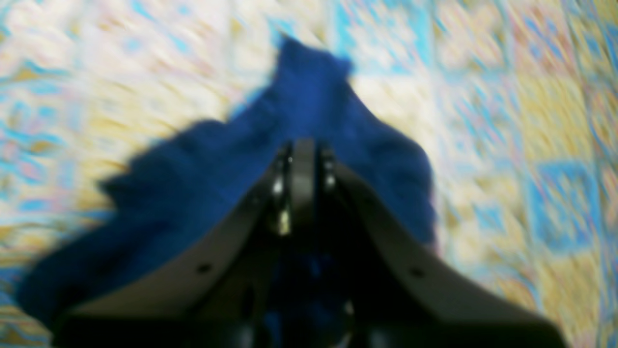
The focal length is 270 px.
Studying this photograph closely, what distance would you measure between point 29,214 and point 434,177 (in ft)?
0.962

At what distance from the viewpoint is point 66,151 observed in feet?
0.575

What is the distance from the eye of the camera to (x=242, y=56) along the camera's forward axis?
0.675 ft

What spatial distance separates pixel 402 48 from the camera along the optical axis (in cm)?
23.3

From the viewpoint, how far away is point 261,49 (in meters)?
0.209

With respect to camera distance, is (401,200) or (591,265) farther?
(591,265)

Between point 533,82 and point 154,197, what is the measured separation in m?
0.346

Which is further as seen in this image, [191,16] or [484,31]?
[484,31]

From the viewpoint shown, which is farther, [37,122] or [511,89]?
[511,89]

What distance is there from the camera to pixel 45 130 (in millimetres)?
174

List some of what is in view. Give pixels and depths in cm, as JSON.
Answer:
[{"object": "navy T-shirt", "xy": [337, 120], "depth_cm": 19.9}]

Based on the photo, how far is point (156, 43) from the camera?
7.64 inches

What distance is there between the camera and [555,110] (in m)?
0.257

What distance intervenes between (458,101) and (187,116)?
0.753ft

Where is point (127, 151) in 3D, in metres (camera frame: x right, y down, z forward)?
(-0.126, -0.016, 0.182)

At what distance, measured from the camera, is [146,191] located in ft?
0.557

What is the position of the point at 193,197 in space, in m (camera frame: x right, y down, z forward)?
(-0.075, 0.015, 0.172)

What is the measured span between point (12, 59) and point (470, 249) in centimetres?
37.0
